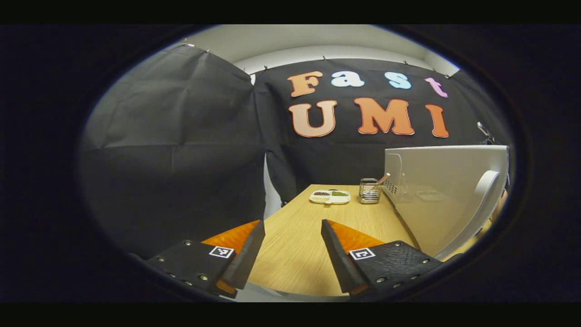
Tell me if the spot at pixel column 245, row 179 is beyond 44 cm from the camera. Answer yes or no.
Yes.

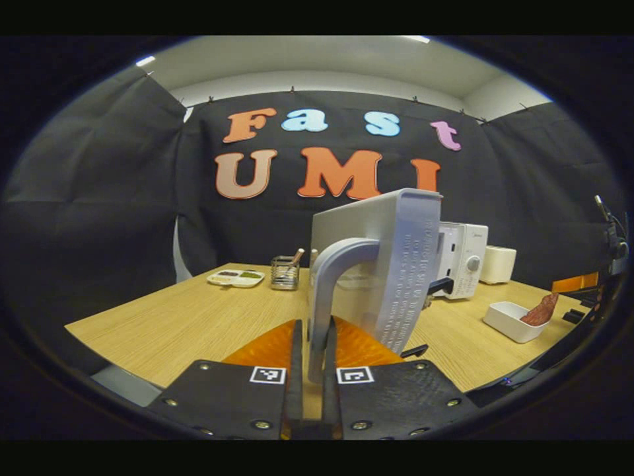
Tell me if the spot at pixel column 181, row 178 is beyond 200 cm from the camera. Answer yes or no.
No.

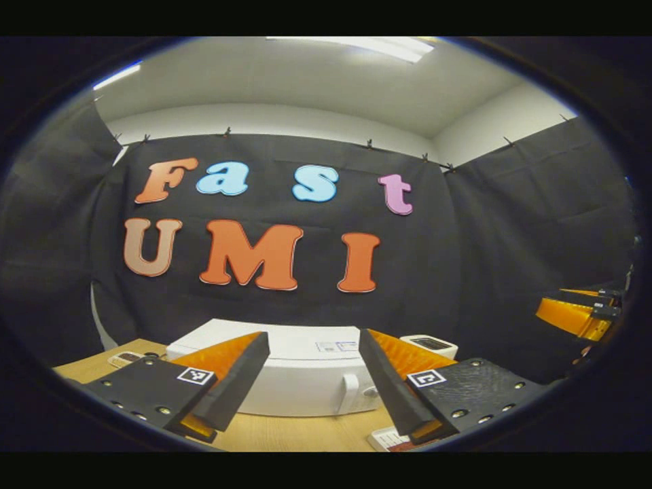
Tell me if the spot at pixel column 325, row 293 is beyond 200 cm from the camera. Answer yes or no.
No.

